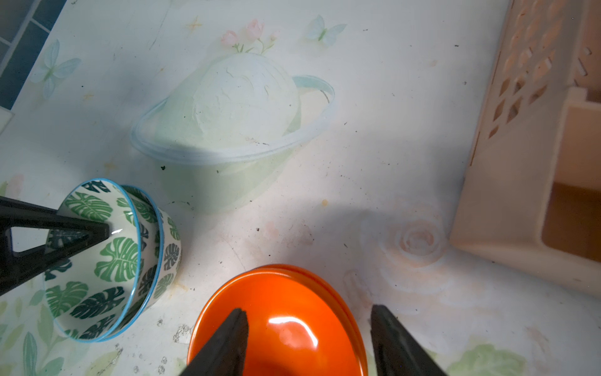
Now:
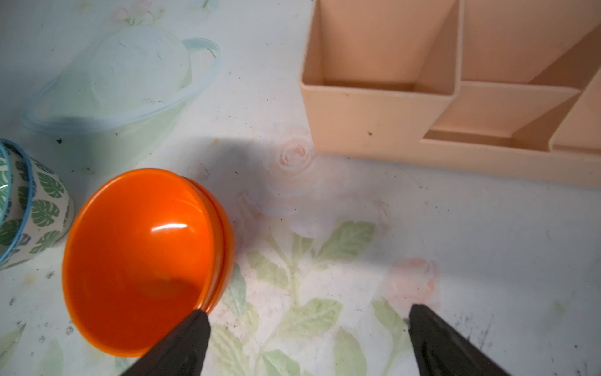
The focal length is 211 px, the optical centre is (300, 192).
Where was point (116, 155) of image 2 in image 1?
[216, 195]
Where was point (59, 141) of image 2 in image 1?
[163, 168]
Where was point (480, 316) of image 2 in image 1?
out of view
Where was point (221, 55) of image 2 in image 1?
[336, 100]
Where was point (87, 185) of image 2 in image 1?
[186, 221]
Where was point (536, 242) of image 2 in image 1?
out of view
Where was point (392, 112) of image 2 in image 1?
out of view
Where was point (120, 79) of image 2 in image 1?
[225, 111]
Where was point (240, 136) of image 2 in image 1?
[352, 202]
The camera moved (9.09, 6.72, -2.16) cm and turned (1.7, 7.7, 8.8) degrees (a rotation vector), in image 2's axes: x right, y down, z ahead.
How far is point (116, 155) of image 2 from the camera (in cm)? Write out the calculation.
Match in image 1: (216, 195)
Lens distortion: small
Without the rotation = (216, 195) rotated by (-1.7, -7.7, -8.8) degrees = (183, 218)
Shift in x = 183 - 116 = 67 px
Pixels from centre = 183 - 300 = -117 px
Depth = (focal length * move right - pixels from centre * move ahead) / shift = (211 * 9.09 - (-117) * (-2.16)) / 67 = (1917.99 - 252.72) / 67 = 1665.27 / 67 = 24.9 cm
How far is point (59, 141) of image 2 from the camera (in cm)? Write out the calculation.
Match in image 1: (163, 168)
Lens distortion: small
Without the rotation = (163, 168) rotated by (-1.7, -7.7, -8.8) degrees = (117, 198)
Shift in x = 117 - 59 = 58 px
Pixels from centre = 117 - 300 = -183 px
Depth = (focal length * move right - pixels from centre * move ahead) / shift = (211 * 9.09 - (-183) * (-2.16)) / 58 = (1917.99 - 395.28) / 58 = 1522.71 / 58 = 26.3 cm
